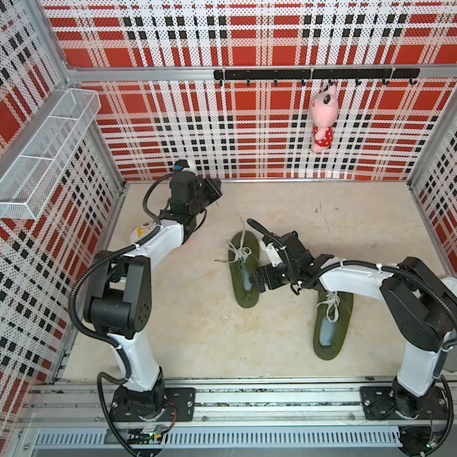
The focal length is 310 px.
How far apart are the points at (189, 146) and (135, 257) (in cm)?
71.4
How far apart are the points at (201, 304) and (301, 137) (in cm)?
68.0
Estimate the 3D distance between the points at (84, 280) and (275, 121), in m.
0.81
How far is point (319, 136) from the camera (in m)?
0.98
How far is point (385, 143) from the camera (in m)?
1.15
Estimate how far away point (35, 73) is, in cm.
81.2
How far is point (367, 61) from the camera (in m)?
0.91
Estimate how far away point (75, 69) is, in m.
0.90
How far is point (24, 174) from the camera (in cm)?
72.0
